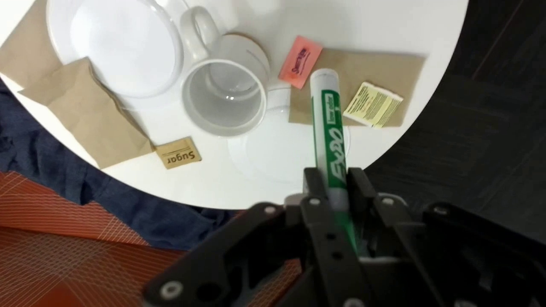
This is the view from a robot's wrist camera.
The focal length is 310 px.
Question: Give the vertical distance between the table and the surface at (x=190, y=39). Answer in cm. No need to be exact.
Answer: 10 centimetres

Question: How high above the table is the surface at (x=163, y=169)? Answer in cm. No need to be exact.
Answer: 0 centimetres

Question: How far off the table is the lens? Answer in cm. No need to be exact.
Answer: 40 centimetres

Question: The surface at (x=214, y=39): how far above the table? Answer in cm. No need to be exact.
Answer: 5 centimetres

